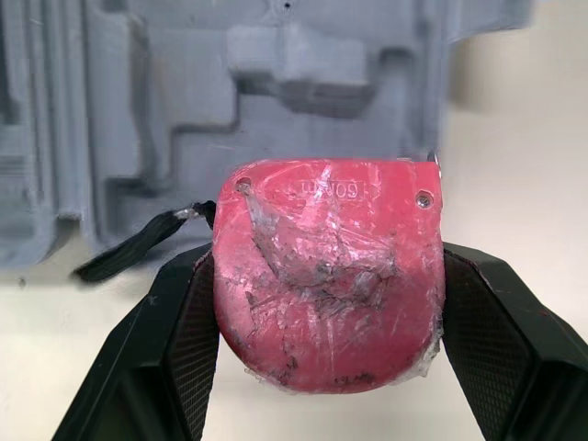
the spot at (51,253) vs the spot at (416,366) depth delta:
4.0 cm.
the spot at (360,73) vs the spot at (243,206) depth delta:
3.5 cm.
the spot at (308,202) depth from viewpoint:
8.4 cm.
